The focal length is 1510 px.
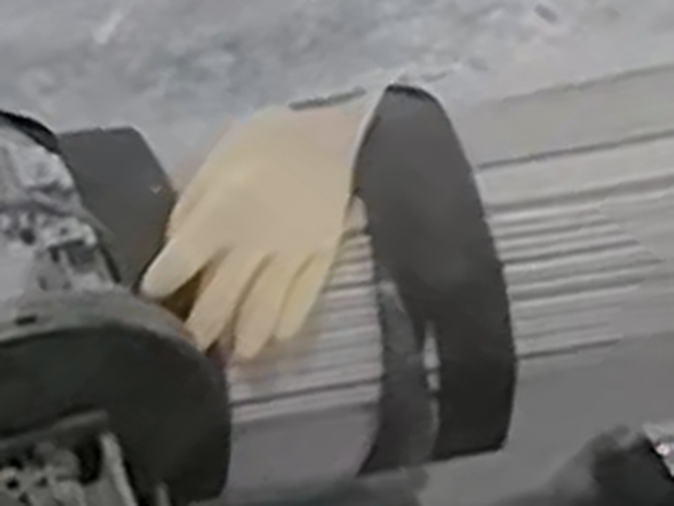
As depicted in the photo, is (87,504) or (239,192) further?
(239,192)

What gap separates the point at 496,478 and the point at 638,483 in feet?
0.372

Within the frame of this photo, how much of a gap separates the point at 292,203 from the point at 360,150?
76 millimetres

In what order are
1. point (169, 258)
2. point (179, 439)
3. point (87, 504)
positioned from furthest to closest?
point (169, 258), point (179, 439), point (87, 504)

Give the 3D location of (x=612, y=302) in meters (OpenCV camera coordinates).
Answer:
(0.174, 0.032, 0.978)

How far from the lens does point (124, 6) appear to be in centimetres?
206.6

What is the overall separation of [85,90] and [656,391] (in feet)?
3.298

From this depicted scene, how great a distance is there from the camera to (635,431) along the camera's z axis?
1.241 metres

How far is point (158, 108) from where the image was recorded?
2006 millimetres

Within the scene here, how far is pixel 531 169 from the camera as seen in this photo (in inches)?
40.12

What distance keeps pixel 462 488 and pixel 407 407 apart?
10.51 inches

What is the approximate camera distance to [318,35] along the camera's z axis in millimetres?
2086

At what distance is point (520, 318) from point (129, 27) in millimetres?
1205

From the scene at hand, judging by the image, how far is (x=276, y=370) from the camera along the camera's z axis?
94.7cm

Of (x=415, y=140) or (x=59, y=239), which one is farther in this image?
(x=415, y=140)

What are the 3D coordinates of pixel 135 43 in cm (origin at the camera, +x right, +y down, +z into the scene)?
(-27.5, -28.6, 204.5)

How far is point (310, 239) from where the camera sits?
0.957m

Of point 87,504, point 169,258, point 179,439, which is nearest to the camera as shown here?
point 87,504

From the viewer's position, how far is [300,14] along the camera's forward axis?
6.914ft

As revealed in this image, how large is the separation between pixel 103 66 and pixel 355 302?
3.739ft

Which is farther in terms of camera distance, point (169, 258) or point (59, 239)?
point (169, 258)

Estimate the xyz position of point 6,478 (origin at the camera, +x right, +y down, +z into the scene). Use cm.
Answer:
(-15.2, 10.4, 68.1)

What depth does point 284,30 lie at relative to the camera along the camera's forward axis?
2.085 metres
